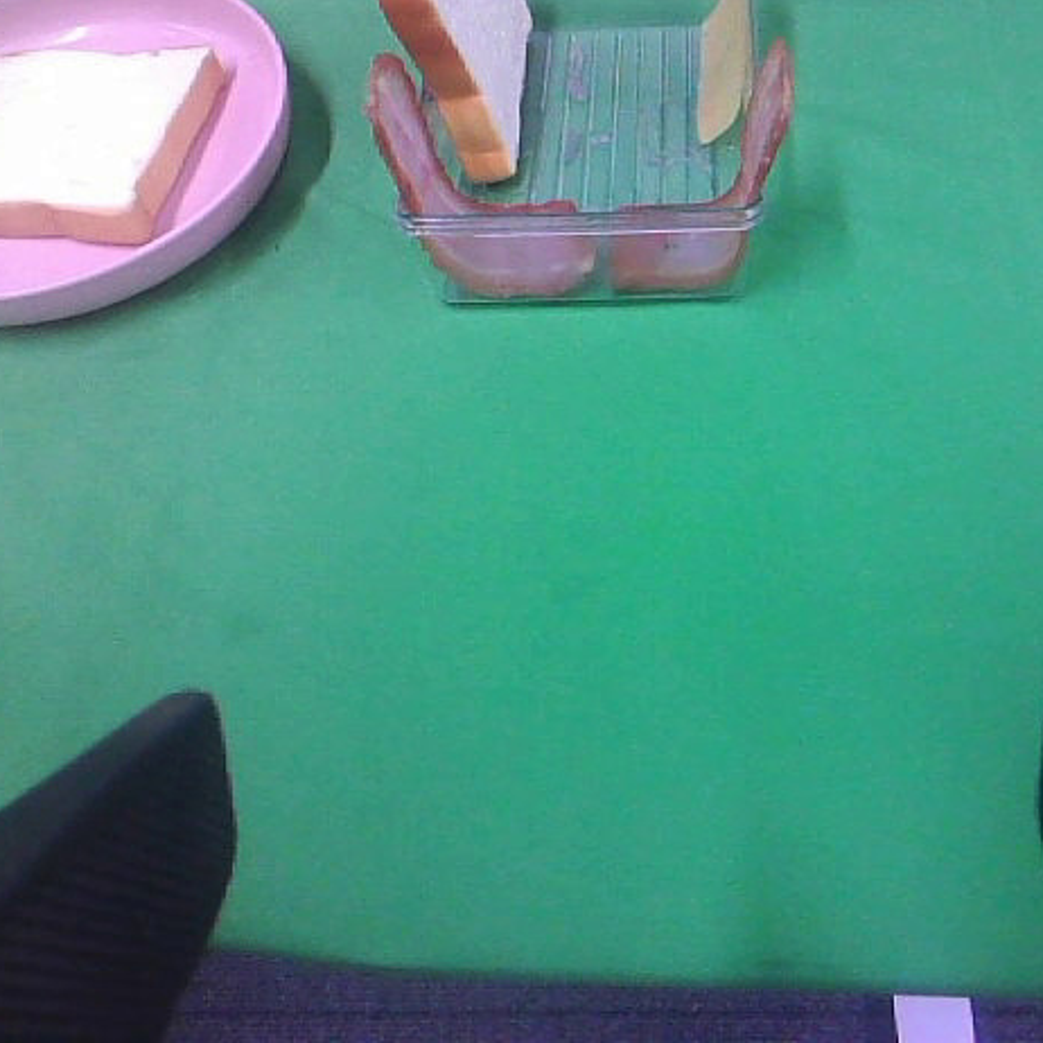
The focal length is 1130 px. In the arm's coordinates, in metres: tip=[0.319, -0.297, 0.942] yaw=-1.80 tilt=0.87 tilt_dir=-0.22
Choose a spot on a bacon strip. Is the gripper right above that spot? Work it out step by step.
Bacon strip: at (500, 265)
Spot straight below the gripper: (614, 955)
Offset right in the image ≈ -0.040 m
Offset up in the image ≈ 0.236 m
Image right, in the arm's axes = (cos(yaw), sin(yaw)) = (cos(-1.80), sin(-1.80)) = (-0.227, -0.974)
Image up, in the arm's axes = (-sin(yaw), cos(yaw)) = (0.974, -0.227)
Move = offset right · image right + offset up · image up = -0.040 · (-0.227, -0.974) + 0.236 · (0.974, -0.227) = (0.239, -0.015) m
Goal = tip + move = (0.319, -0.297) + (0.239, -0.015) = (0.558, -0.312) m
Distance to move = √(0.239² + (-0.015)²) = 0.239 m
Lined up (within 0.02 m)? 0.239 ≥ 0.02, so no
